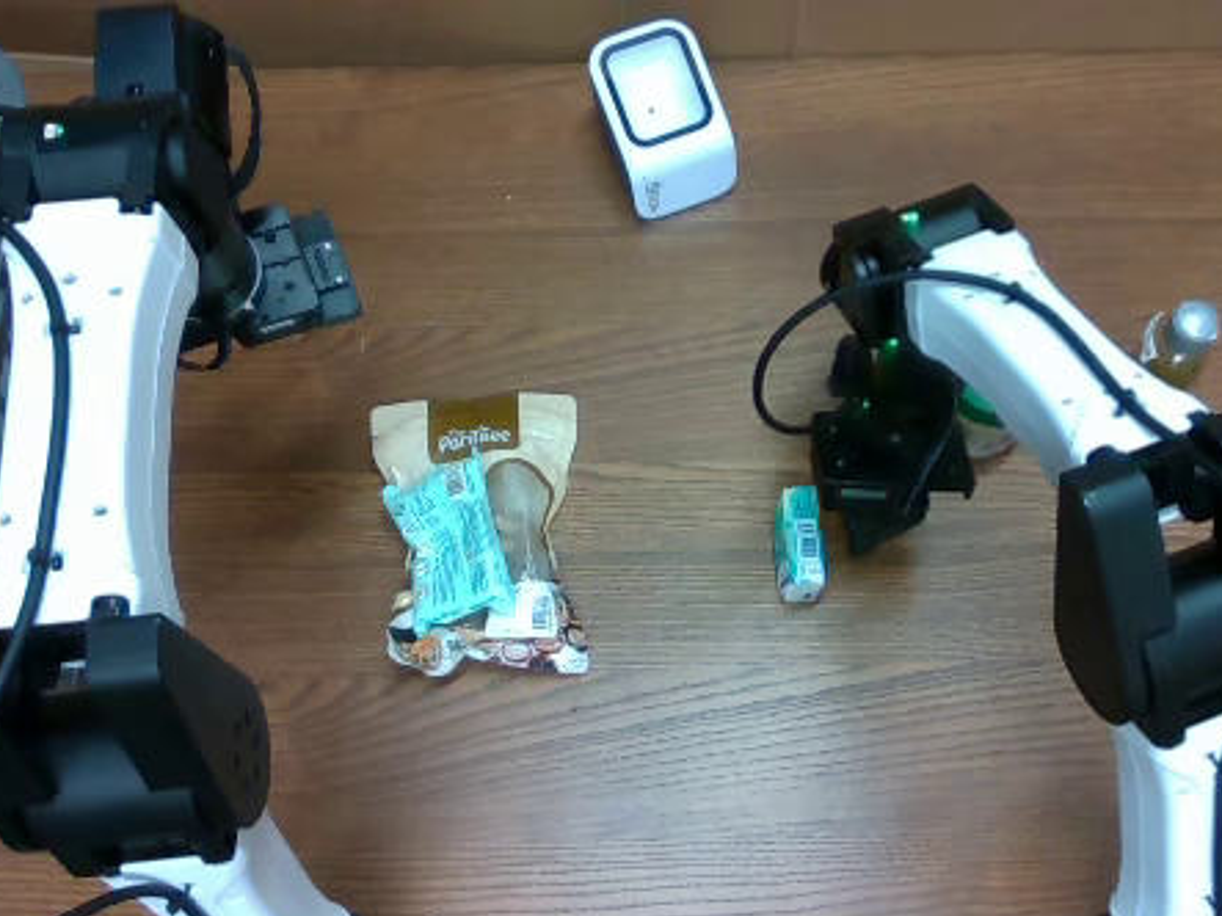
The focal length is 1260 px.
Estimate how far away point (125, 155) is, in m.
0.51
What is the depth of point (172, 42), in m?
0.59
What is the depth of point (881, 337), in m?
0.71
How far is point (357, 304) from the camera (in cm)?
72.5
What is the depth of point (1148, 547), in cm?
51.7
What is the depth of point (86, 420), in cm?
46.8
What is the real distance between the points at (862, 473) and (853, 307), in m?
0.13
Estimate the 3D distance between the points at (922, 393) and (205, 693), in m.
0.44
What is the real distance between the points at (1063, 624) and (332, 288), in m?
0.44
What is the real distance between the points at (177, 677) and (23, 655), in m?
0.07
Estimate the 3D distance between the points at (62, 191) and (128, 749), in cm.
22.5
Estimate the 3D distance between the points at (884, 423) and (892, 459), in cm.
2.6
